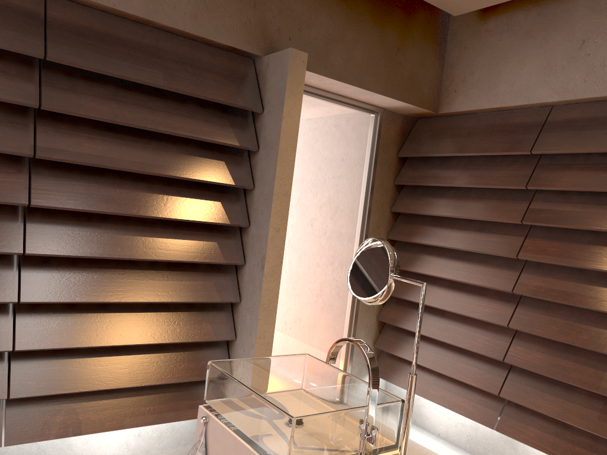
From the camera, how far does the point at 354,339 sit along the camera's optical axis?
1.21 metres

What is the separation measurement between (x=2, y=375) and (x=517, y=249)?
8.25ft

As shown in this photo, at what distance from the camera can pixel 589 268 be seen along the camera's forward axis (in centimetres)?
253

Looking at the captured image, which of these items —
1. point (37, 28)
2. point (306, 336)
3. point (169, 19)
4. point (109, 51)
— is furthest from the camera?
point (306, 336)

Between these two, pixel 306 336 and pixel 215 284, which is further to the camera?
pixel 306 336

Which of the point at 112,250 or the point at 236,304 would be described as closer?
the point at 112,250

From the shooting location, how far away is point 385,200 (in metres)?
3.59

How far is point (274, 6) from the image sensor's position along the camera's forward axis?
2661 mm

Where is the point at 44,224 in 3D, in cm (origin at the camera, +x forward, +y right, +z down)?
(211, -104, -1)

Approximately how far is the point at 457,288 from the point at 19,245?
7.78 feet

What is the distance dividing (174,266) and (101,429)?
30.2 inches

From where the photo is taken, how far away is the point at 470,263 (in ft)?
10.3

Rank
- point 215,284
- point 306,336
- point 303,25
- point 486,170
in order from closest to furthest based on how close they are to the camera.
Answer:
point 215,284
point 303,25
point 486,170
point 306,336

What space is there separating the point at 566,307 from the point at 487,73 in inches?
56.9

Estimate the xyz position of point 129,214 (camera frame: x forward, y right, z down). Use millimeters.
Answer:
(2252, -745, -55)

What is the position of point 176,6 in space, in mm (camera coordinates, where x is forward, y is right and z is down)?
(2364, -572, -993)

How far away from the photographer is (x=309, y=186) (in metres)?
3.24

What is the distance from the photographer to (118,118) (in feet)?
7.18

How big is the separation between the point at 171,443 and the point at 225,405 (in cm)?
155

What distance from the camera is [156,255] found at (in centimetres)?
235

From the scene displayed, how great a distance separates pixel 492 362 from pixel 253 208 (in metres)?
1.62

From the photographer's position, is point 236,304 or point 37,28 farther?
point 236,304

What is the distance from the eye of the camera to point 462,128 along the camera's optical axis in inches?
130
